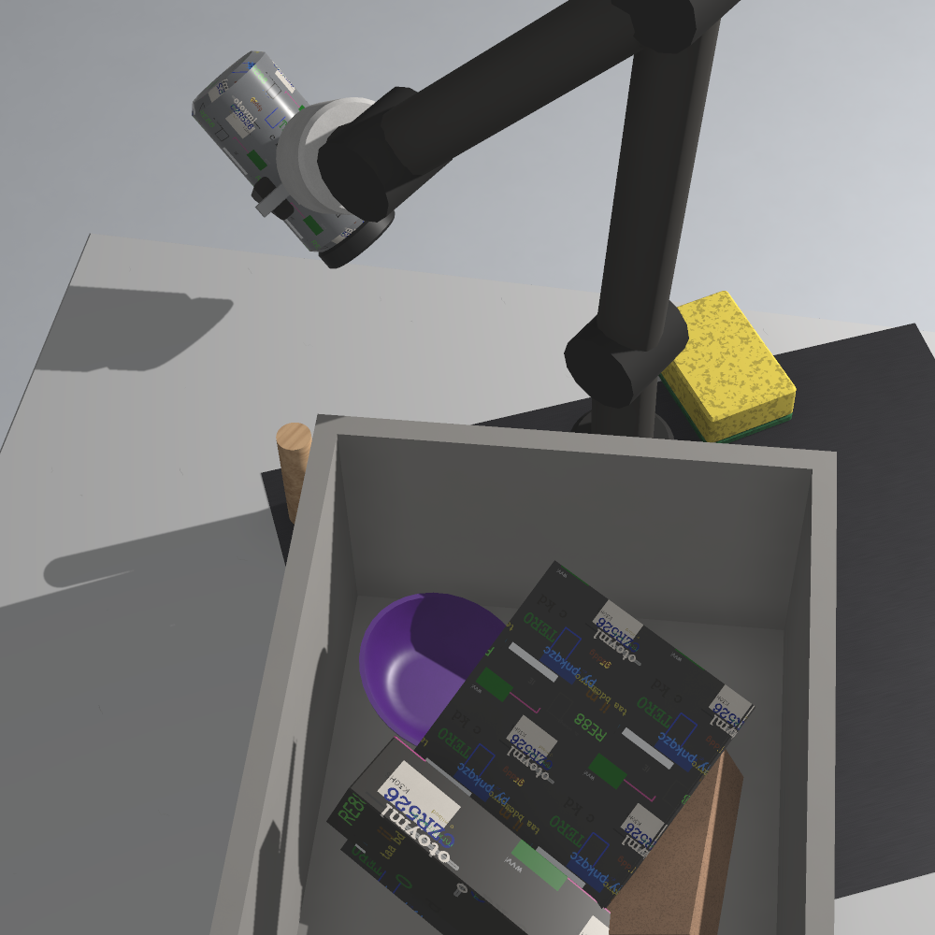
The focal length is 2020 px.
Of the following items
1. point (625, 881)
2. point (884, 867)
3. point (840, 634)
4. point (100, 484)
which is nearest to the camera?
point (625, 881)

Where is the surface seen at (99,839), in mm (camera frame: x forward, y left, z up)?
(1201, 219, -221)

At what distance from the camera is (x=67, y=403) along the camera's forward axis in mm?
1408

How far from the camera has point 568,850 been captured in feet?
3.397

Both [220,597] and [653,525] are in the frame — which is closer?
[653,525]

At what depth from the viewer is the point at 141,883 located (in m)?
1.183

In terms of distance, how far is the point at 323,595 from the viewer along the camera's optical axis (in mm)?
1159

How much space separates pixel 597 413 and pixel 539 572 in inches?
4.44

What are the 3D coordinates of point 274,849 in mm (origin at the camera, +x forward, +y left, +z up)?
(1061, 102, -201)

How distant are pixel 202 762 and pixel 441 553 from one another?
19.4cm

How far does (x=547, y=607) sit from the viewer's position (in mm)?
1068

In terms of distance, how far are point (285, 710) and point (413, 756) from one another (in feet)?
0.249

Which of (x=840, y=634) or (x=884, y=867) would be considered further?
(x=840, y=634)

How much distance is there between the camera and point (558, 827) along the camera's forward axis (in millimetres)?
1039

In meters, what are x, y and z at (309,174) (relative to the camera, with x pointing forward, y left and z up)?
(1.203, 0.095, 0.175)

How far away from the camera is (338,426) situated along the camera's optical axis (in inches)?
46.03

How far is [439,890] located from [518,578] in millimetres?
286

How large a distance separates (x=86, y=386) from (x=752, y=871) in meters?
0.577

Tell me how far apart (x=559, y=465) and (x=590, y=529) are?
0.210 feet

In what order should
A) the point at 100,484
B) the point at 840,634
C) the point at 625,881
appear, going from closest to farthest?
1. the point at 625,881
2. the point at 840,634
3. the point at 100,484

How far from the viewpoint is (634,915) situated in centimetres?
101.7

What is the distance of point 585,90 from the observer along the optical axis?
257.7 cm
